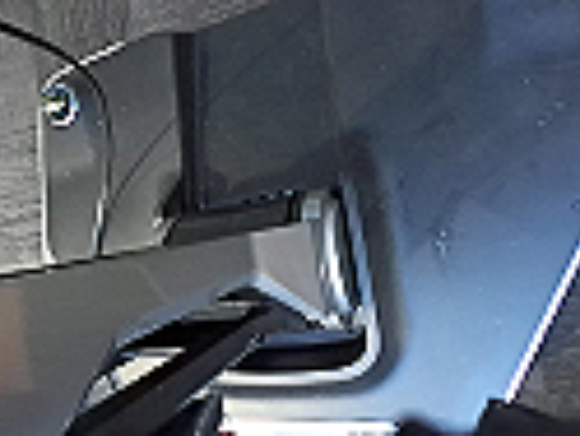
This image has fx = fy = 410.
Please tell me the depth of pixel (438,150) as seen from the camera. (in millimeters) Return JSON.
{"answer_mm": 378}
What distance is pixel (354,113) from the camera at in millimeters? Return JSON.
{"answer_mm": 408}
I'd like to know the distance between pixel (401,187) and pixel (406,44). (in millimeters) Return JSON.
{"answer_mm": 140}
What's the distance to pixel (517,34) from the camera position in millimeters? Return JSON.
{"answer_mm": 361}
